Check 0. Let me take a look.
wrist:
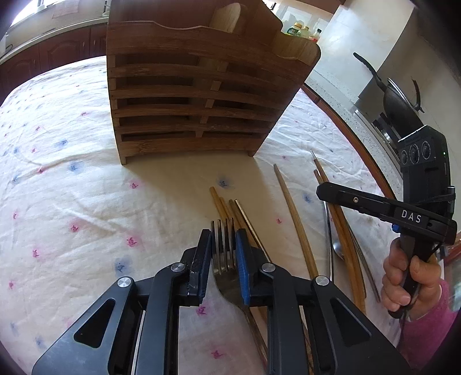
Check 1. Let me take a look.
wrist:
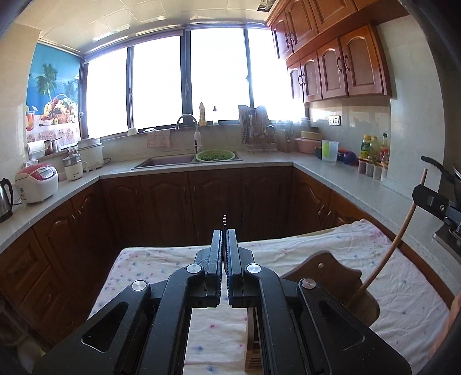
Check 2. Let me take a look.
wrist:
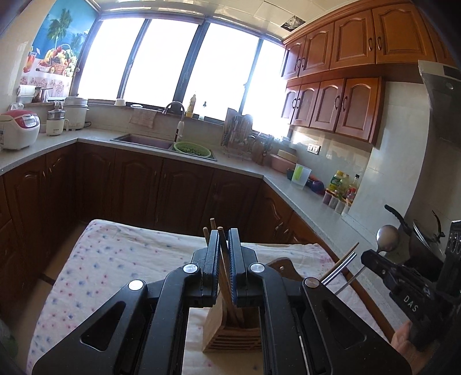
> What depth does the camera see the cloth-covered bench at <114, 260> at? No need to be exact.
Around 322 mm
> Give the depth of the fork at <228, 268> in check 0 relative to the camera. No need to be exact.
Around 122 mm
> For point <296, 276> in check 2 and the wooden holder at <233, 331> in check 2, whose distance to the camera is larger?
Point <296, 276> in check 2
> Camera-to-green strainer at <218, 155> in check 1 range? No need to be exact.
Around 1361 mm
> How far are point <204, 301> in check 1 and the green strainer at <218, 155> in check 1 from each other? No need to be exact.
Around 1329 mm
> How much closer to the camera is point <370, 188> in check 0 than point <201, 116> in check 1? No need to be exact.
1274 mm
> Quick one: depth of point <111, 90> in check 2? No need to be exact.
Around 1452 mm
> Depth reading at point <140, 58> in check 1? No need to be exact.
Around 1463 mm
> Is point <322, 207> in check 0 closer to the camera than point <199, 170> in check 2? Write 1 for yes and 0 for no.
1
